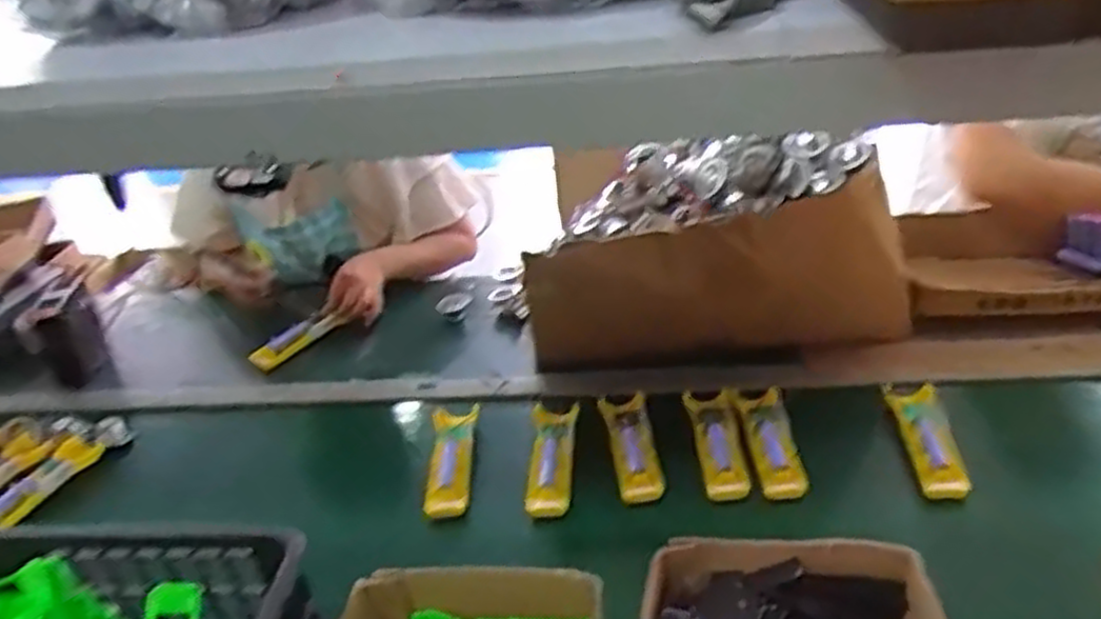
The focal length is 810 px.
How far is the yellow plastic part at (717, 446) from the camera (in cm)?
93.4
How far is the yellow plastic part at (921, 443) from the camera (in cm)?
91.1
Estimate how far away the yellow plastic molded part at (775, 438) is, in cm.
93.2
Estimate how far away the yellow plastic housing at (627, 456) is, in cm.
93.7
